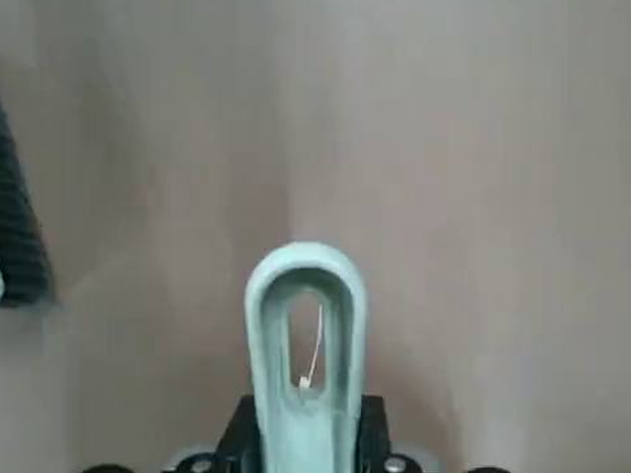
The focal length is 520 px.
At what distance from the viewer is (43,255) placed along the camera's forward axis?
1.004 ft

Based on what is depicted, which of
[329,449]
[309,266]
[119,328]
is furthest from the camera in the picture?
[119,328]

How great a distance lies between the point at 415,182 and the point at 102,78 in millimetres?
186

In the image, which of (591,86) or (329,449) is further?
(591,86)

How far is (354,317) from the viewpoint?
0.129 m

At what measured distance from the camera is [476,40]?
29.3 centimetres

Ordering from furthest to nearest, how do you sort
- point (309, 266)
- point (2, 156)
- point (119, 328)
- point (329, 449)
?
point (119, 328) → point (2, 156) → point (329, 449) → point (309, 266)

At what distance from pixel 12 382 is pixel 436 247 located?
0.263 metres

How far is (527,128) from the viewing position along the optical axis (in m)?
0.296

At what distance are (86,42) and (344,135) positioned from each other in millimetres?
153

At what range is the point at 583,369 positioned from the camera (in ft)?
1.001

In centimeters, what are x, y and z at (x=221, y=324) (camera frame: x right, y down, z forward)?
(-5.5, 5.2, 30.7)

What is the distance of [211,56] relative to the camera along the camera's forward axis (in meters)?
0.296

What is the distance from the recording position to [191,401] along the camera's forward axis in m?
0.310

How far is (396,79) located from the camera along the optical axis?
29.5cm

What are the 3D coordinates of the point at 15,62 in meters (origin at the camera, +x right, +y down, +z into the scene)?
(-0.167, -0.097, 0.299)

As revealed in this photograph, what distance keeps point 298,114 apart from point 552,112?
14.7 centimetres

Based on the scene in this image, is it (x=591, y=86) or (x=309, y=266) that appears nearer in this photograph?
(x=309, y=266)

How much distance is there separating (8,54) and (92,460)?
0.240 meters

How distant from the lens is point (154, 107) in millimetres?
299

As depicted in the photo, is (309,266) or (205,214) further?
(205,214)

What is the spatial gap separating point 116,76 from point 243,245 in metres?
0.118

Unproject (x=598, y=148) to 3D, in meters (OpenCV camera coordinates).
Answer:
(0.166, -0.051, 0.296)
